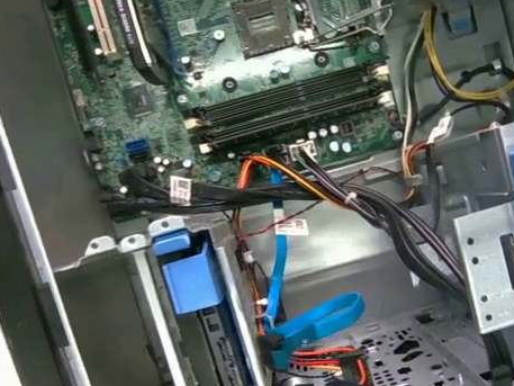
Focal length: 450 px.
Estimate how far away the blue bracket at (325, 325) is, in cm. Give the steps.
Real size: about 6.1 cm
Endpoints: (271, 352), (365, 306)
Apparent size = sqrt((365 - 271)^2 + (352 - 306)^2) = 105 px
Distance = focal length * real size / apparent size = 450 * 6.1 / 105 = 26.1 cm
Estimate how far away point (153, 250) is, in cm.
21.5
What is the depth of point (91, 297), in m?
0.291
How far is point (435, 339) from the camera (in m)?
0.329
